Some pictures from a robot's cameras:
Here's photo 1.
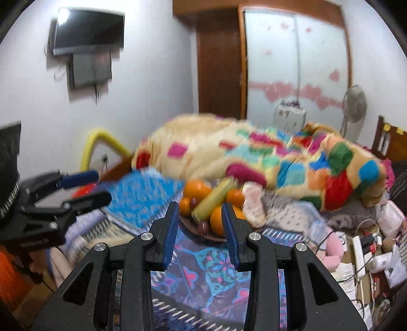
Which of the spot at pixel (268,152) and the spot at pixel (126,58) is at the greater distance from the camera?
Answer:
The spot at pixel (126,58)
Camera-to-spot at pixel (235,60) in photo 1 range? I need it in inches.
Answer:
83.2in
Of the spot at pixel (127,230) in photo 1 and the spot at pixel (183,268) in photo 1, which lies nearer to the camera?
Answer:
The spot at pixel (183,268) in photo 1
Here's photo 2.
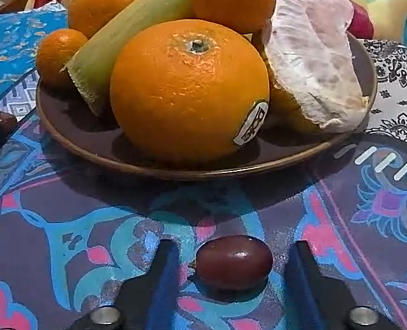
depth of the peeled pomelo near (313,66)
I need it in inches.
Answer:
5.4in
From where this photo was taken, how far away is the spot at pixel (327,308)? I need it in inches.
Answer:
3.1in
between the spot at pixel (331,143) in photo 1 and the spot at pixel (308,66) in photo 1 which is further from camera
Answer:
The spot at pixel (308,66) in photo 1
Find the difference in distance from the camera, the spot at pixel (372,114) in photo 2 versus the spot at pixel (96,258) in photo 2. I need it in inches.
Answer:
1.8in
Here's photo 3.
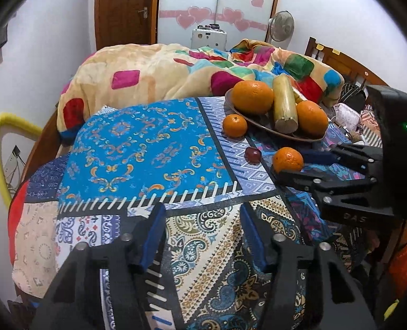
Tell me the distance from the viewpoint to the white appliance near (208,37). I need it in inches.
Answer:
50.3in
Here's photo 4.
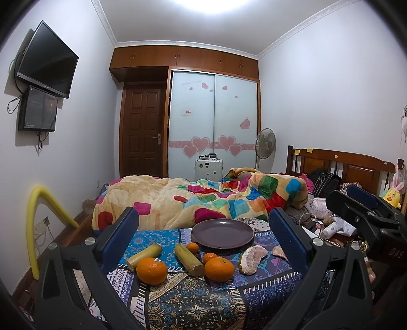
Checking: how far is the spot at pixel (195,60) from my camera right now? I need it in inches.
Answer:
83.1in
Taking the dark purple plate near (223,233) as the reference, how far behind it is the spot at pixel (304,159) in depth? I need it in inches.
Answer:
40.6in
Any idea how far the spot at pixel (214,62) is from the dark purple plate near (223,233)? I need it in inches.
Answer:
100.2in
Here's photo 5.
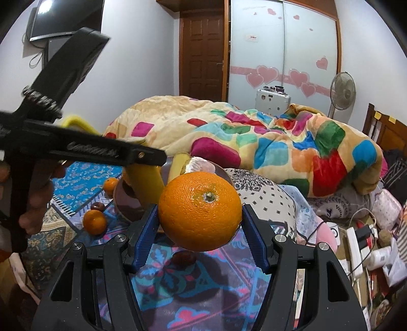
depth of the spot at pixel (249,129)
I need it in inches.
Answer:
24.5in
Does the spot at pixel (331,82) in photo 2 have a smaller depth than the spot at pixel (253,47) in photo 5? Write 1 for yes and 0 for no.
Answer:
1
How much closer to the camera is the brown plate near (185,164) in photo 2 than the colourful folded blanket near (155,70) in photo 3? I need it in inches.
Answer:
12.2in
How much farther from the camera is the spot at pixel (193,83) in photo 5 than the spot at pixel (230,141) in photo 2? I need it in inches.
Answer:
91.6in
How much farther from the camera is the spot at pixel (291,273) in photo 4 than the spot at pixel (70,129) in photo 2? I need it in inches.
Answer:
3.8in
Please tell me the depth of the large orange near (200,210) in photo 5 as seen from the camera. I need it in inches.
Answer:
3.7in
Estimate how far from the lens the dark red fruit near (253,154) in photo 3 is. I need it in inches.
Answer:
7.2in
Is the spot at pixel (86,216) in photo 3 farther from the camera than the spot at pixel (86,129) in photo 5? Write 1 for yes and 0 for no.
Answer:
0
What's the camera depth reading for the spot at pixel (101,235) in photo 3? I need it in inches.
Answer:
4.4in
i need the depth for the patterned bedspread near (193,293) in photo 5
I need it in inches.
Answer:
4.9in
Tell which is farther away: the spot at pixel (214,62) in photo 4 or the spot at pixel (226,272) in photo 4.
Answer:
The spot at pixel (214,62) in photo 4
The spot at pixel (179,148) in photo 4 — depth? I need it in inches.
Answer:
90.3in
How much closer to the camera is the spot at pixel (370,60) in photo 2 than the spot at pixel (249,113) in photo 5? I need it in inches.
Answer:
30.8in
